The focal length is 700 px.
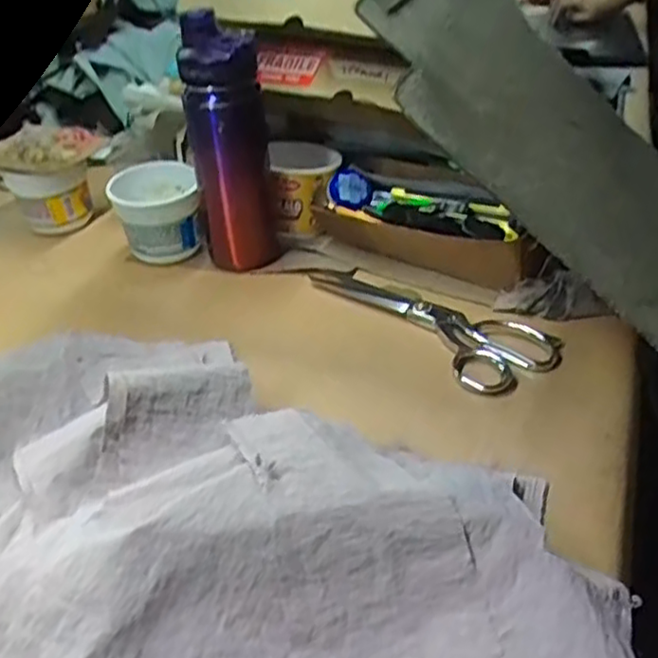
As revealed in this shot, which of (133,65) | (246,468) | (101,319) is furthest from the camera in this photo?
(133,65)

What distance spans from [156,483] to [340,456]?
0.101 metres

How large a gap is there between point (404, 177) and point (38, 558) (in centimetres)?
52.9

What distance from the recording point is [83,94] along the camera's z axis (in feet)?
3.210

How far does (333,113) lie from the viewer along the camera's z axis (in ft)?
2.327

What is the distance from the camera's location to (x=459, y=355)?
1.848 feet

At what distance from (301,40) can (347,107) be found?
0.081m

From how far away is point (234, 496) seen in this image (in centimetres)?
34.2

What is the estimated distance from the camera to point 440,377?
1.824 feet

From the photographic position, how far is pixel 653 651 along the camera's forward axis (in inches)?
21.17

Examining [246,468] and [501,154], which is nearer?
[246,468]

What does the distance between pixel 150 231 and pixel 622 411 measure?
460 mm

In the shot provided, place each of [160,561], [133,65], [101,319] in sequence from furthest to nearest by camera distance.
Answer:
[133,65] > [101,319] > [160,561]

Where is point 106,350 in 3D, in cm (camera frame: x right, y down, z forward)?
(-17.2, 1.7, 54.2)

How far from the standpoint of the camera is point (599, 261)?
1.759 feet

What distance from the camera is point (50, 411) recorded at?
18.43 inches

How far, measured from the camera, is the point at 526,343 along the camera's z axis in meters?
0.569

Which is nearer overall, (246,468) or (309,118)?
(246,468)

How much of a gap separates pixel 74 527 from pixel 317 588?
0.123 m

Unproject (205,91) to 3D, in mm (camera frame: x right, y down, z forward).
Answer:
(-108, -207, 610)

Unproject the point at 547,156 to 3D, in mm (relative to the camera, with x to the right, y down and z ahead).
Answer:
(179, -141, 574)

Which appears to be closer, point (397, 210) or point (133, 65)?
point (397, 210)

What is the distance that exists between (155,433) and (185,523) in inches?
4.48
